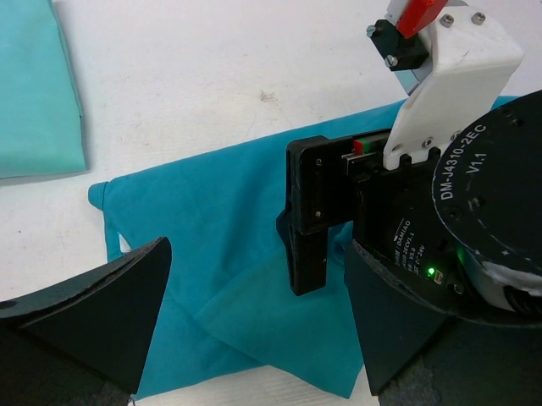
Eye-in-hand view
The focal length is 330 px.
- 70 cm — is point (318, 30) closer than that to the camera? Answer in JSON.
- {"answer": true}
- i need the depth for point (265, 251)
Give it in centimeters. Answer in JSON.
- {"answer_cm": 28.6}
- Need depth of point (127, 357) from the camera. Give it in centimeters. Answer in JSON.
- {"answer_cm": 10.5}
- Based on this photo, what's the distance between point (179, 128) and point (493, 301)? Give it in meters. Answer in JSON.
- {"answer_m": 0.306}
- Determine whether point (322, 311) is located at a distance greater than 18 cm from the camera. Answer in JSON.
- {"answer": true}
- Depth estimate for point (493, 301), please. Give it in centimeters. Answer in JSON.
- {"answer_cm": 9.1}
